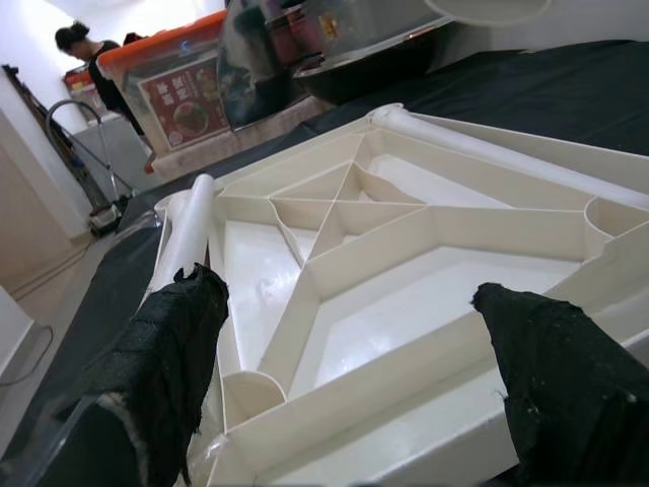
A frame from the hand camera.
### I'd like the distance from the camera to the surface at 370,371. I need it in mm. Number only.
179

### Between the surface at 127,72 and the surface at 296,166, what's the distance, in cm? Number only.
72.9

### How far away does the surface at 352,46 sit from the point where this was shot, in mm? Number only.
846

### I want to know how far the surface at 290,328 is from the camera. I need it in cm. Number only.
24.3

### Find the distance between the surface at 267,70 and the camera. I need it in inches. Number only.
43.4

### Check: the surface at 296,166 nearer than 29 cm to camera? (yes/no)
No

